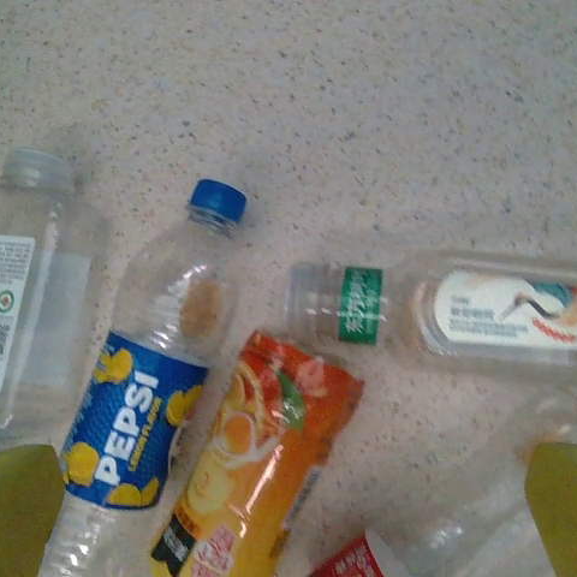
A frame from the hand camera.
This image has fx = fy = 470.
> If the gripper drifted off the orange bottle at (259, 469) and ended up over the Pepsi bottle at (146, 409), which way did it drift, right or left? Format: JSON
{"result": "left"}
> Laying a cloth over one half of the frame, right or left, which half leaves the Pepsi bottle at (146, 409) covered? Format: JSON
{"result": "left"}
